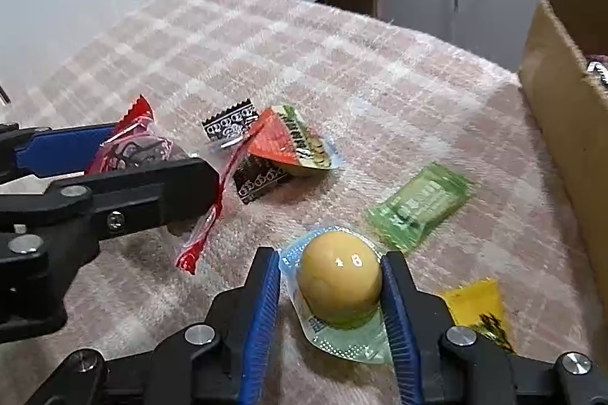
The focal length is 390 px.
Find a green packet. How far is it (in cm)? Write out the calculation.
Pixel: (417, 199)
Edge pixels: (401, 186), (438, 226)
Size in pixels = sqrt((438 - 401)**2 + (226 - 186)**2) = 54 px
Real size ~ 2.3 cm
Distance from the camera = focal length * real size / size in pixels = 390 * 2.3 / 54 = 16.6 cm
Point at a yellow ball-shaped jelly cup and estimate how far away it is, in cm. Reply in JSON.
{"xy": [339, 278], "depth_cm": 11.2}
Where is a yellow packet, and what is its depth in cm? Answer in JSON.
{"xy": [479, 304], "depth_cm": 12.7}
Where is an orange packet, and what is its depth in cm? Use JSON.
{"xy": [285, 142], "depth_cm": 16.3}
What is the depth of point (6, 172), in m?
0.119
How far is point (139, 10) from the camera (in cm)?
31.4
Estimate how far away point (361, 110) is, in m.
0.201
